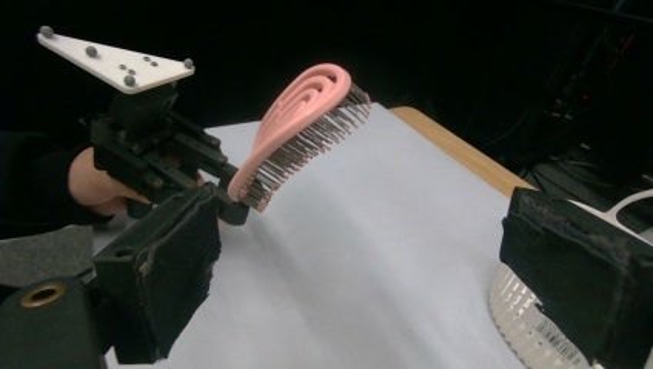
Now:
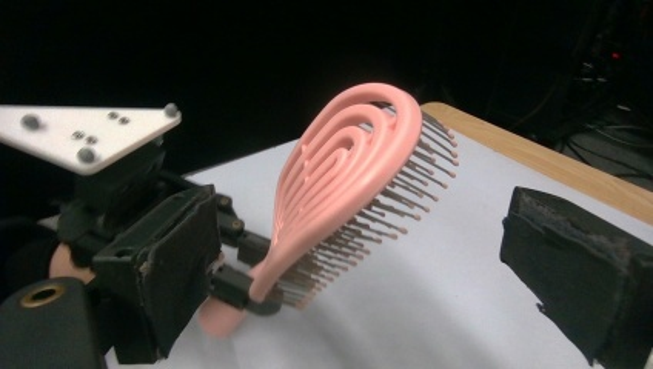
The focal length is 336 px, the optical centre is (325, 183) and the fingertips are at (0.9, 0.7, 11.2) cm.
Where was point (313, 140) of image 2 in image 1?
[287, 98]
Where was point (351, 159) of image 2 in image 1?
[306, 105]
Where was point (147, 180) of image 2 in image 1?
[160, 112]
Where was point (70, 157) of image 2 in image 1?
[117, 80]
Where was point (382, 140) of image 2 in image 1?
[324, 95]
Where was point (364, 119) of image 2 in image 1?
[320, 85]
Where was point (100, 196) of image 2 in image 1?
[130, 113]
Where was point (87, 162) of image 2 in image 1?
[128, 85]
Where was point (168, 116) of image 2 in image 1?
[186, 67]
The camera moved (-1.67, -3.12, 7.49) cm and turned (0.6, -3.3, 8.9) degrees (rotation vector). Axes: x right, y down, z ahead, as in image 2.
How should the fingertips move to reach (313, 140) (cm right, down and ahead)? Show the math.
In image 1: (287, 98)
Lens distortion: small
Without the rotation = (287, 98) rotated by (-0.6, 3.3, -8.9) degrees = (294, 108)
Disparity in y = 108 - 140 = -32 px
Pixels from centre = 108 - 183 = -75 px
Depth = (focal length × move down - pixels from centre × move ahead) / disparity = (336 × (-3.12) - (-75) × 7.49) / (-32) = (-1048.32 - (-561.75)) / (-32) = -486.57 / (-32) = 15.2 cm
Right of the camera = (x - centre x) × depth / focal length = (313 - 325) × 15.2 / 336 = -0.5 cm
Down from the camera = (y - centre y) × depth / focal length = (140 - 183) × 15.2 / 336 = -1.9 cm
Offset = (right, down, depth) - fingertips = (-0.5, -1.9, 15.2) - (0.9, 0.7, 11.2) = (-1.4, -2.6, 4.0) cm
Is that point where the fingertips would close? no
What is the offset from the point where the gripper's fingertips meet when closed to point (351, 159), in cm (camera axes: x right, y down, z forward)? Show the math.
In image 1: (306, 105)
Lens distortion: small
Without the rotation = (306, 105) rotated by (-0.6, 3.3, -8.9) degrees = (314, 111)
Disparity in y = 111 - 159 = -48 px
Pixels from centre = 111 - 183 = -72 px
Depth = (focal length × move down - pixels from centre × move ahead) / disparity = (336 × (-3.12) - (-72) × 7.49) / (-48) = (-1048.32 - (-539.28)) / (-48) = -509.04 / (-48) = 10.6 cm
Right of the camera = (x - centre x) × depth / focal length = (351 - 325) × 10.6 / 336 = 0.8 cm
Down from the camera = (y - centre y) × depth / focal length = (159 - 183) × 10.6 / 336 = -0.8 cm
Offset = (right, down, depth) - fingertips = (0.8, -0.8, 10.6) - (0.9, 0.7, 11.2) = (-0.1, -1.5, -0.6) cm
Is that point where the fingertips would close? maybe
